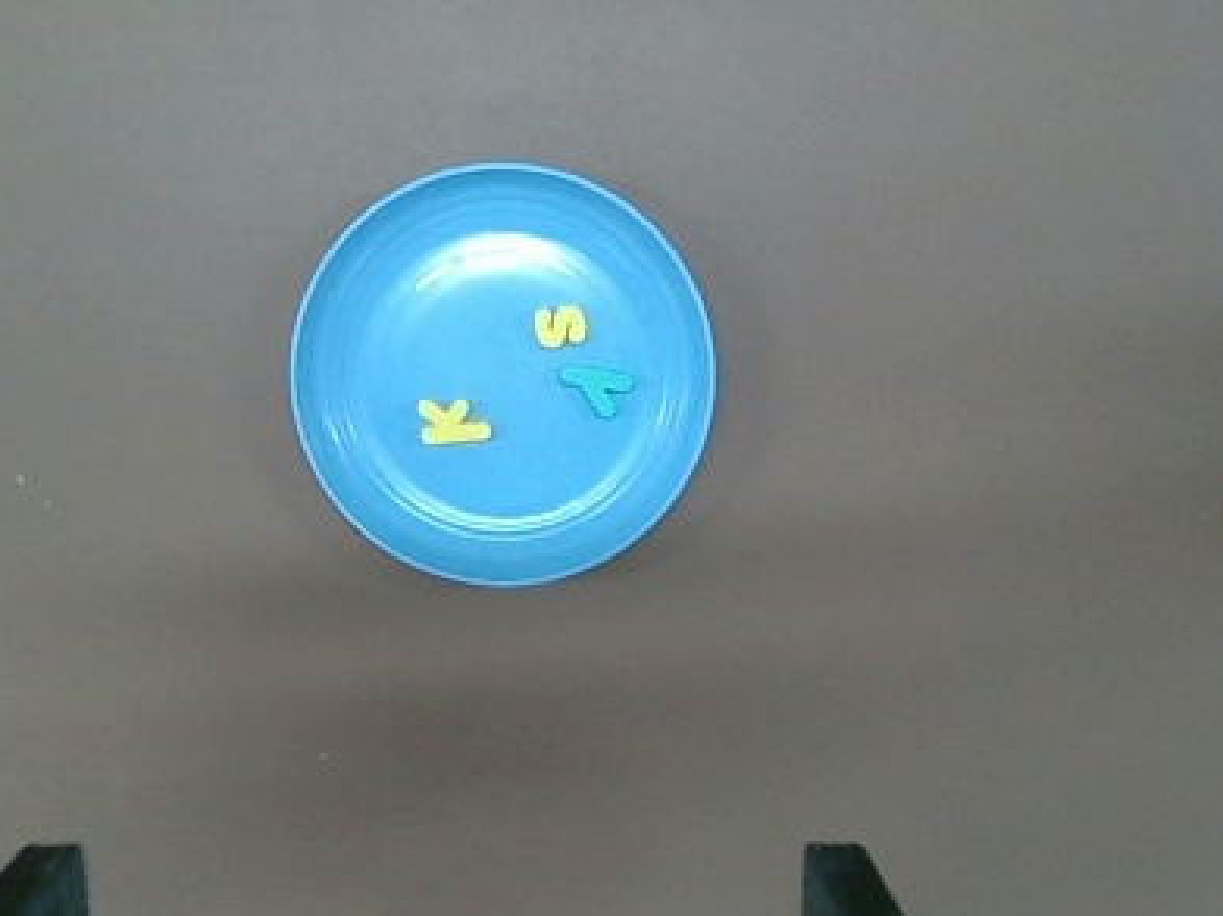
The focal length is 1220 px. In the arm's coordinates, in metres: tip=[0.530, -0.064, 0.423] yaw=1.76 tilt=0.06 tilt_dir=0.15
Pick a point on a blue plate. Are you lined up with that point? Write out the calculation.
Blue plate: at (505, 367)
Where the gripper would land: (507, 416)
Offset right in the picture ≈ -0.001 m
Offset up in the picture ≈ 0.024 m
Picture right, in the arm's axes = (cos(yaw), sin(yaw)) = (cos(1.76), sin(1.76)) = (-0.188, 0.982)
Picture up, in the arm's axes = (-sin(yaw), cos(yaw)) = (-0.982, -0.188)
Move = offset right × picture right + offset up × picture up = -0.001 × (-0.188, 0.982) + 0.024 × (-0.982, -0.188) = (-0.023, -0.005) m
New position = tip + move = (0.530, -0.064) + (-0.023, -0.005) = (0.507, -0.069) m
Distance to move = √((-0.023)² + (-0.005)²) = 0.024 m
Lined up (within 0.02 m)? 0.024 ≥ 0.02, so no
